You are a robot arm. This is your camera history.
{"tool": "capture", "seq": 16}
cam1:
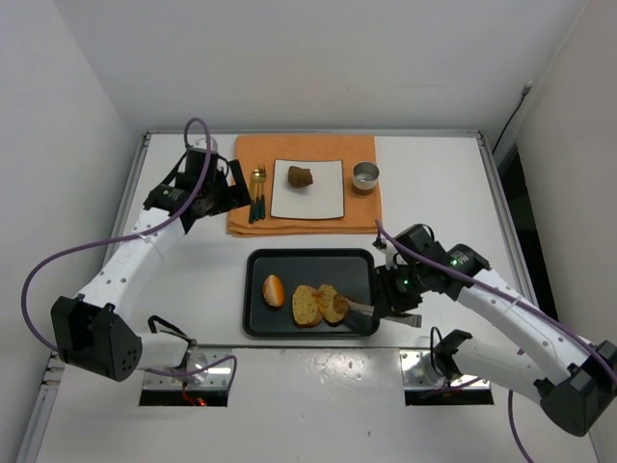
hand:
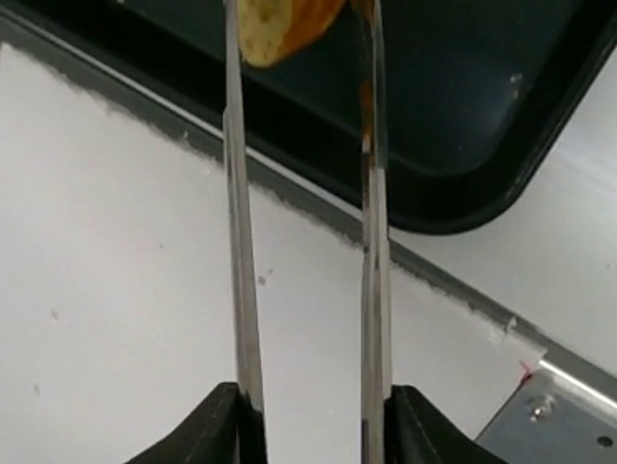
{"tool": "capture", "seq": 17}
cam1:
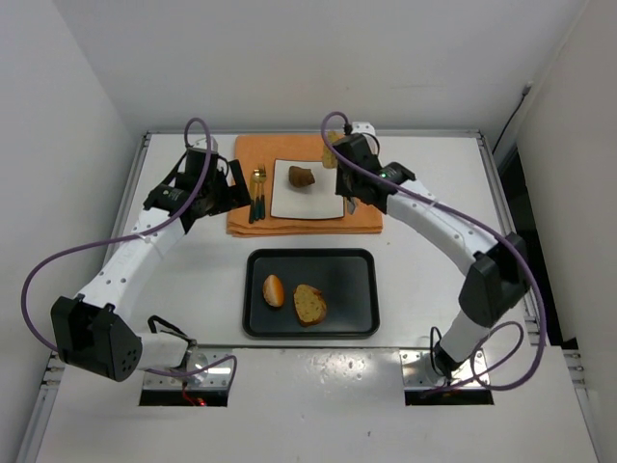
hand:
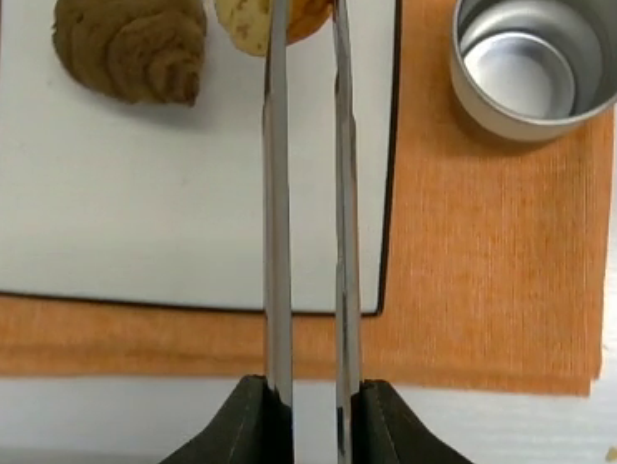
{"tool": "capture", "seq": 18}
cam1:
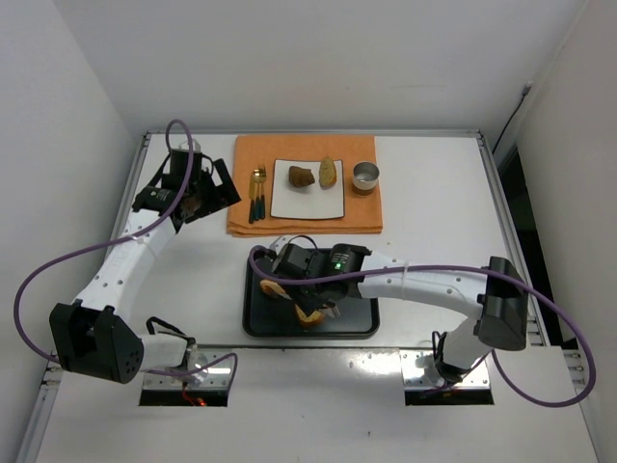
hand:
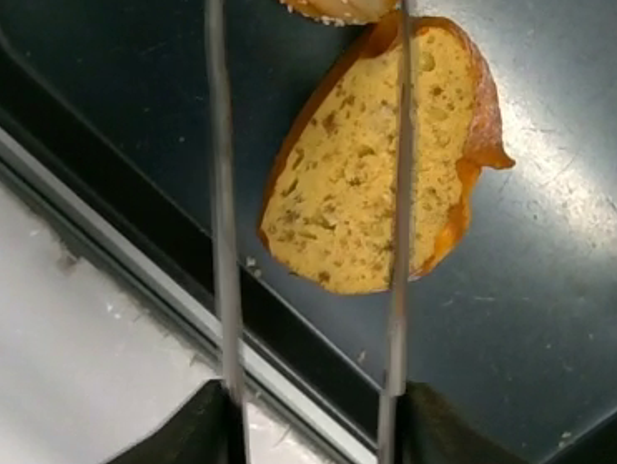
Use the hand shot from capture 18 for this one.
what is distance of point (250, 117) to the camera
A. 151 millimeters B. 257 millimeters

B. 257 millimeters

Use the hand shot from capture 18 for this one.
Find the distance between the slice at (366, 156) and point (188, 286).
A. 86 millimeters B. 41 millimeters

A. 86 millimeters

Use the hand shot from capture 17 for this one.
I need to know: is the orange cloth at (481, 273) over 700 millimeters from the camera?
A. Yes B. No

B. No

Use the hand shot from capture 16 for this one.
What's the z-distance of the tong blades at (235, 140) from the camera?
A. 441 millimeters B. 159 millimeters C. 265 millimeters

C. 265 millimeters

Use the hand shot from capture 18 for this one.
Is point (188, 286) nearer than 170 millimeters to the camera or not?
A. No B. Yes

A. No

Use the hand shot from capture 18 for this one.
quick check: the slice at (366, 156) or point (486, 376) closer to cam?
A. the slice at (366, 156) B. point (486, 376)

A. the slice at (366, 156)

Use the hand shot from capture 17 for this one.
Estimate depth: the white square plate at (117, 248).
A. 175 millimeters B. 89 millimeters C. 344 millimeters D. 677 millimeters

C. 344 millimeters

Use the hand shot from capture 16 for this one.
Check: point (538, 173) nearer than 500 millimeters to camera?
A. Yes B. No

A. Yes

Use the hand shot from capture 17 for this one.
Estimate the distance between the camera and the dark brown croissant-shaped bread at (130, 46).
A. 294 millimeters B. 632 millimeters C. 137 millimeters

A. 294 millimeters

